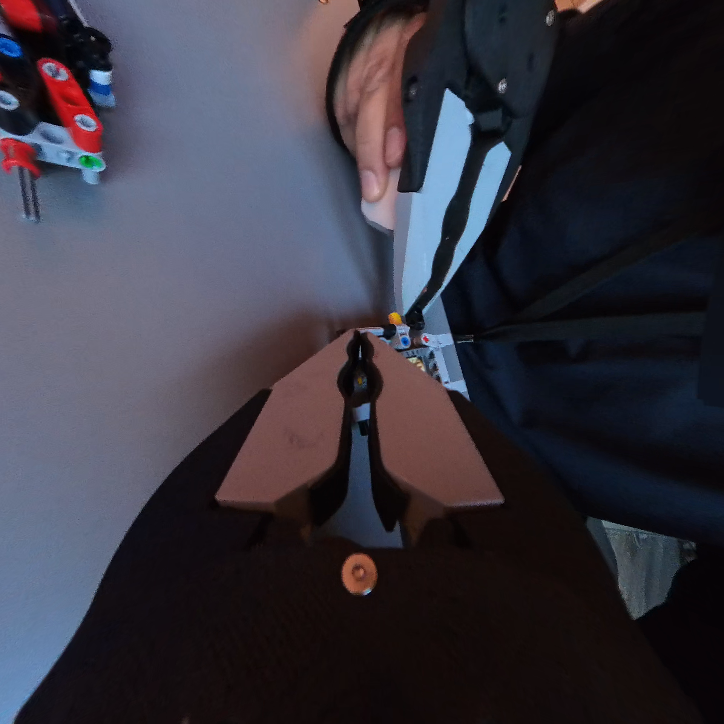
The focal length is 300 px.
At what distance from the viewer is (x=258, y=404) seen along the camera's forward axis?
0.090 meters

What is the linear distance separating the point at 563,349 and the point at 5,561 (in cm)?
31.5

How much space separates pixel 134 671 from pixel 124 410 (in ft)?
0.273

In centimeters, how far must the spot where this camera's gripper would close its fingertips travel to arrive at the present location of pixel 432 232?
6.2

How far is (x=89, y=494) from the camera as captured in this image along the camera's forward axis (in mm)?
92

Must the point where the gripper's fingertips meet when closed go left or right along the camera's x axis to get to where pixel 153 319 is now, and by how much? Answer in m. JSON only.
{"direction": "left", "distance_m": 0.078}

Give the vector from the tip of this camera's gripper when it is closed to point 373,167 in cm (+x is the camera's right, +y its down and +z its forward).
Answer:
(0.6, -8.8, 0.8)

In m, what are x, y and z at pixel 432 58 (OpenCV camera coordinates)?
(0.028, -0.119, 0.119)

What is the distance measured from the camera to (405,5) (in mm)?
141

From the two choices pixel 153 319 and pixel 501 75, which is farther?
pixel 501 75

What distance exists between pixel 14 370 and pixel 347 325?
0.132 metres

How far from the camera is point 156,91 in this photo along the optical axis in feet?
0.452

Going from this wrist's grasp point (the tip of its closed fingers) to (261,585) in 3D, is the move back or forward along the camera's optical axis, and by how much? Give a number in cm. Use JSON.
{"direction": "back", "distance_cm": 10.4}

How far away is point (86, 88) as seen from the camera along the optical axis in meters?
0.108

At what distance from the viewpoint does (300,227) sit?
174 mm

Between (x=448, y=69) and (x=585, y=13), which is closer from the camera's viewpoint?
(x=448, y=69)

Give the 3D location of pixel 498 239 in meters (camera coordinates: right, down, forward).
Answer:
(0.130, -0.117, 0.290)

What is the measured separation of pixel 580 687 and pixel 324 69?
1.084ft

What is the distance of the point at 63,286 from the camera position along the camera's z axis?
3.93 inches

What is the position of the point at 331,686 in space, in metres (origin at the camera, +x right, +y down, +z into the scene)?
(-0.004, 0.042, 0.039)

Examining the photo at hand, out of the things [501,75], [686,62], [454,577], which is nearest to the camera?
[454,577]

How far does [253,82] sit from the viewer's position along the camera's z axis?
178mm

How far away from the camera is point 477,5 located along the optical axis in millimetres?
118

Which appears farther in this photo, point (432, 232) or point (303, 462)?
point (432, 232)

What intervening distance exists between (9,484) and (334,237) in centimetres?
17.4

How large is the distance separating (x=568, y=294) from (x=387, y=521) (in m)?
0.210

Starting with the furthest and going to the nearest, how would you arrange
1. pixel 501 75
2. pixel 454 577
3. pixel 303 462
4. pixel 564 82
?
pixel 564 82
pixel 501 75
pixel 303 462
pixel 454 577
